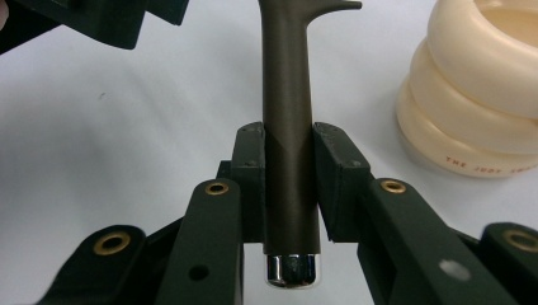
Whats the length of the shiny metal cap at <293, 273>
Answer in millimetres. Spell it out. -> sixteen millimetres
